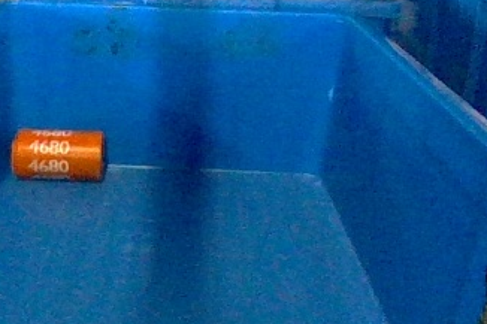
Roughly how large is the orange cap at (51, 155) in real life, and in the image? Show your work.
Real size ≈ 7.9 cm
Edges: (12, 155), (103, 155)
Size in pixels = 103 - 12 = 91 px
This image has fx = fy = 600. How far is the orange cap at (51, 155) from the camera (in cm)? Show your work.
Depth = focal length × real size / size in pixels = 600 × 7.9 / 91 = 52.1 cm
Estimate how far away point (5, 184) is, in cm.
52.4
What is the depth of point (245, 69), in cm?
52.6
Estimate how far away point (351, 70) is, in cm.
48.1
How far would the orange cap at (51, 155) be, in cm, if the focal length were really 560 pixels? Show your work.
Depth = focal length × real size / size in pixels = 560 × 7.9 / 91 = 48.6 cm
